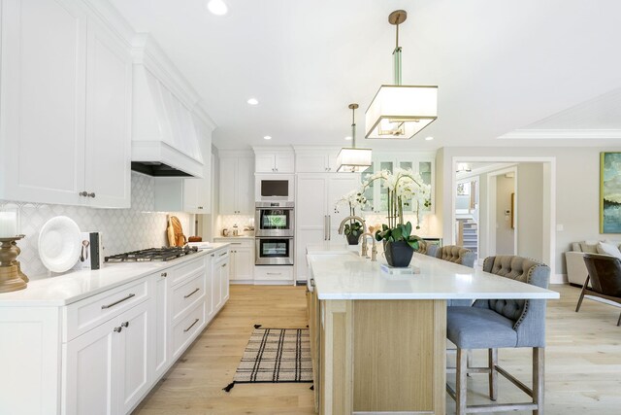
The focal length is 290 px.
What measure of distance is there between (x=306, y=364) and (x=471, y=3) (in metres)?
2.96

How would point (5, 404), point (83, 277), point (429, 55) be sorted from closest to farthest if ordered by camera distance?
point (5, 404) < point (83, 277) < point (429, 55)

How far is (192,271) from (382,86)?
7.61ft

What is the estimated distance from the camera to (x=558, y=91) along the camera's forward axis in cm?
310

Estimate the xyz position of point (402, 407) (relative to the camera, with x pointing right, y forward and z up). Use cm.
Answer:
(47, 151, -103)

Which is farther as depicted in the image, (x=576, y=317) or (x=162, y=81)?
(x=576, y=317)

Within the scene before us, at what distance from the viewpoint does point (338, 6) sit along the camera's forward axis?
186 cm

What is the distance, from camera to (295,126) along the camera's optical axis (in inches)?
173

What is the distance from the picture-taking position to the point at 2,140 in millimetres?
1286

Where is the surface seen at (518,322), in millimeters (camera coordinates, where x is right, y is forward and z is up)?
(1136, 1594, -625)

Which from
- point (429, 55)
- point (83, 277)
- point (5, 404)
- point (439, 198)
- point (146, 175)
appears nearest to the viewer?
point (5, 404)

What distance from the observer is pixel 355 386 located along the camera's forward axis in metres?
1.52

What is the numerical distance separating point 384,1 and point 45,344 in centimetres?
253

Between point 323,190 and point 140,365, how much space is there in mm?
4079

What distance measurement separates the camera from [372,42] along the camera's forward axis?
2238 millimetres

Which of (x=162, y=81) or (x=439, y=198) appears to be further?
(x=439, y=198)

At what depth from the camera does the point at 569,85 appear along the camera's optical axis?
294cm

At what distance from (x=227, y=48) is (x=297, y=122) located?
1921 mm

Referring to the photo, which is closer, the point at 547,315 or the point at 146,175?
the point at 146,175

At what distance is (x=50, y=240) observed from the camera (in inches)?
71.9

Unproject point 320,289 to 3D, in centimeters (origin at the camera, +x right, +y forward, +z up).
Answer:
(5, 138, -39)

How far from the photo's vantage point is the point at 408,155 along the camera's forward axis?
5840 mm

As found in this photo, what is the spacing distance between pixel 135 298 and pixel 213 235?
379cm
